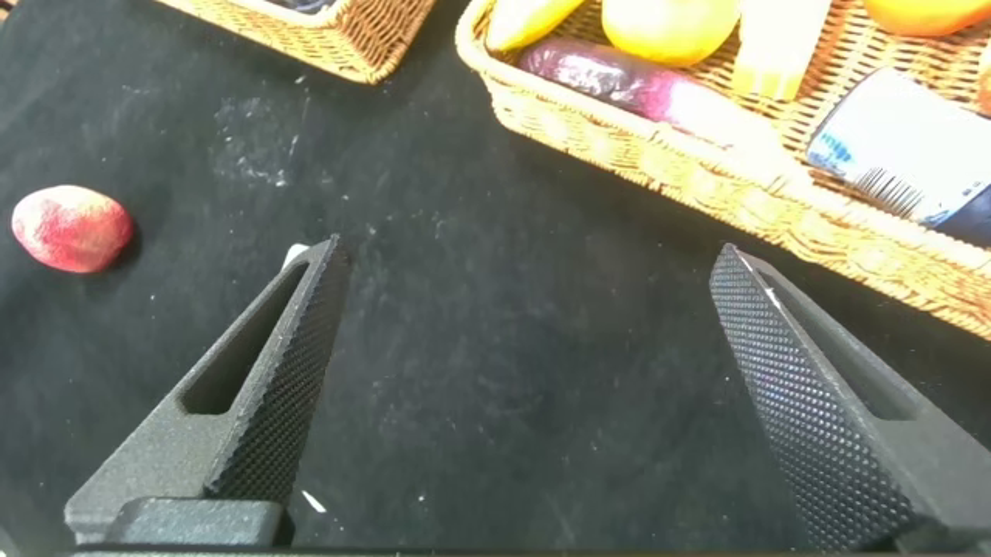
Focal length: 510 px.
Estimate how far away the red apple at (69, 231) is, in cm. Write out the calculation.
Actual size ≈ 6.7 cm
Edge pixels: (57, 268), (84, 189)
Size in pixels = √((84 − 57)² + (268 − 189)²) = 83 px
Depth = focal length × actual size / size in pixels = 510 × 6.7 / 83 = 41.2 cm
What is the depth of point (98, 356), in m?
0.41
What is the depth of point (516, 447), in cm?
28.1
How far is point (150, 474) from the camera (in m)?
0.07
